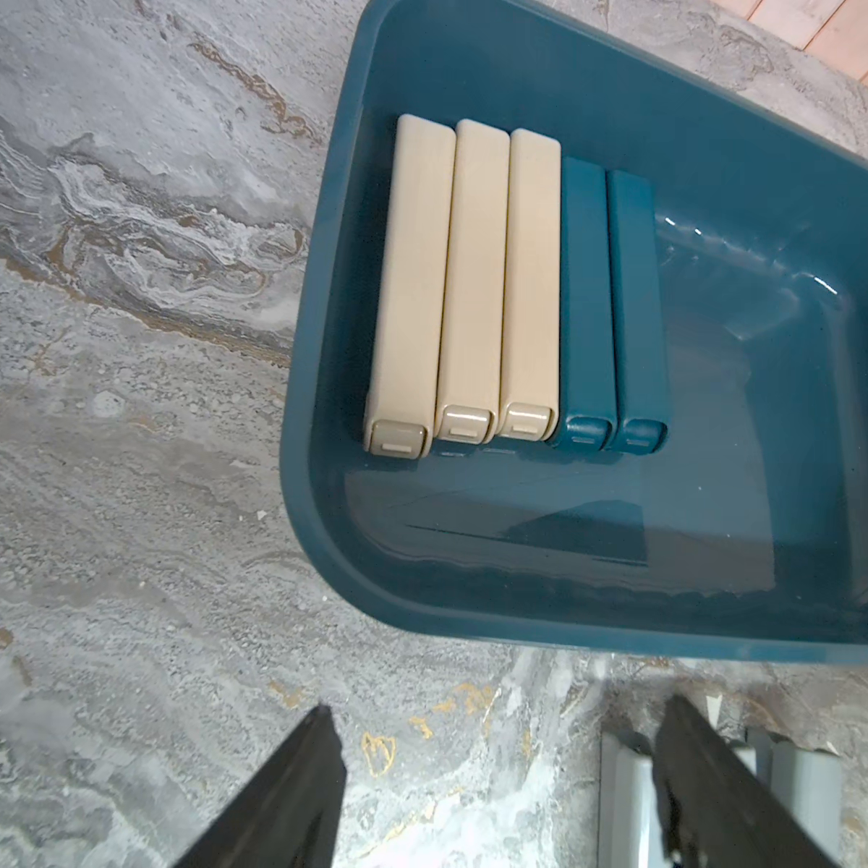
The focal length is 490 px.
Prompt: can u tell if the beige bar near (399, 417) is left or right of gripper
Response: Left, no doubt.

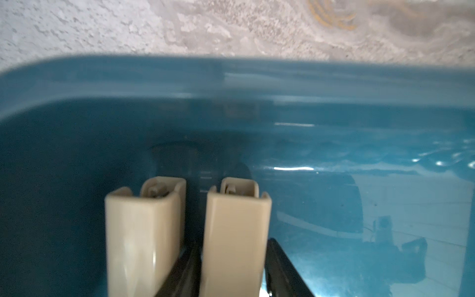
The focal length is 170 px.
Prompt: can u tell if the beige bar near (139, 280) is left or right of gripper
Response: Left, no doubt.

